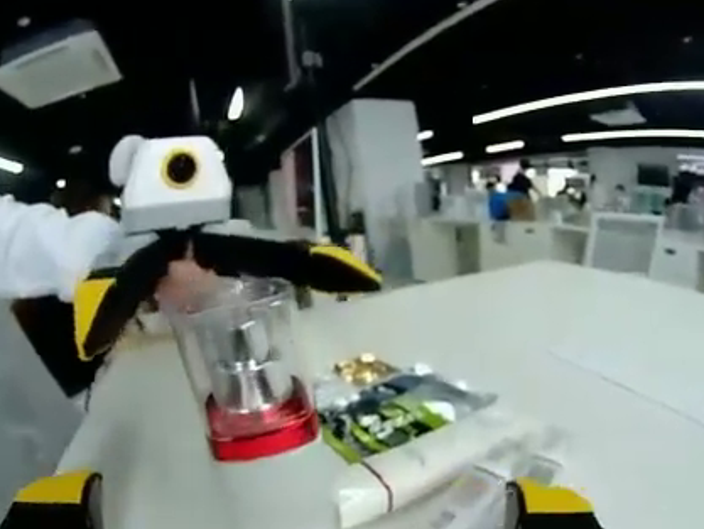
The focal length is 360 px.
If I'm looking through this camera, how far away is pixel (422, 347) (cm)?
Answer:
about 46.9 centimeters
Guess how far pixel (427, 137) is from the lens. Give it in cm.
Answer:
about 516.7 centimeters
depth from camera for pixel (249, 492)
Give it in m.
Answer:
about 0.097 meters
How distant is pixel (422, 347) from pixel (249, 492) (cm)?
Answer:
about 39.6 centimeters
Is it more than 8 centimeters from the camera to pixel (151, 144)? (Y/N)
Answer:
Y
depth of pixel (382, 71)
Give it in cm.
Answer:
about 383.2 centimeters
